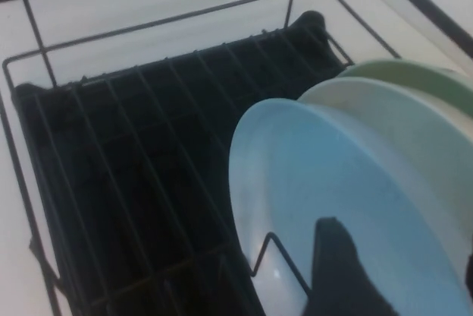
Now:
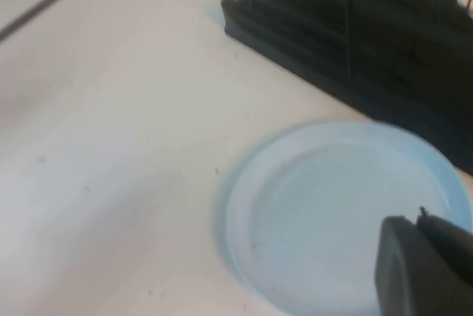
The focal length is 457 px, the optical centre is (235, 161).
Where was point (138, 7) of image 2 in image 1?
out of view
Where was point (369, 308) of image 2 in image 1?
out of view
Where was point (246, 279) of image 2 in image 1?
out of view
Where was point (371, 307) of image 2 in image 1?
out of view
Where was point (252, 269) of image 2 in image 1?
out of view
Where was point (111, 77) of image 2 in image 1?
out of view
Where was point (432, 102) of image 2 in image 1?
out of view
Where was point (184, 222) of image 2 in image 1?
out of view
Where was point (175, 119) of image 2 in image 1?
out of view
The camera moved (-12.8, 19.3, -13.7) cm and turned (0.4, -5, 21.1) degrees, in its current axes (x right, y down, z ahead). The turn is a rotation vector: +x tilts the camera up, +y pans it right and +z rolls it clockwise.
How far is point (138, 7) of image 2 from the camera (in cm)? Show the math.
Same point in image 1: out of view, so can't triangulate
Depth ≈ 64.5 cm
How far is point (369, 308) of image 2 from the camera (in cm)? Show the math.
Same point in image 1: out of view, so can't triangulate
Depth ≈ 33.3 cm
